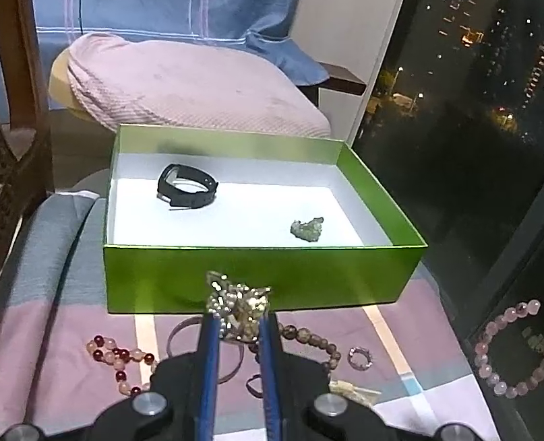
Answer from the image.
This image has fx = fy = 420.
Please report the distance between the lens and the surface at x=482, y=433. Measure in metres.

0.283

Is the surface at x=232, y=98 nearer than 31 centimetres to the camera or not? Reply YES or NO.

NO.

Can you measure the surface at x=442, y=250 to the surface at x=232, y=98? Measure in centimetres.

77.5

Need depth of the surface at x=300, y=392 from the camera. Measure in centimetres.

8.3

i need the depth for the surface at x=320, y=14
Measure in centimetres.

110.6

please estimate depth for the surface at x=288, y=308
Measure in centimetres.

35.2

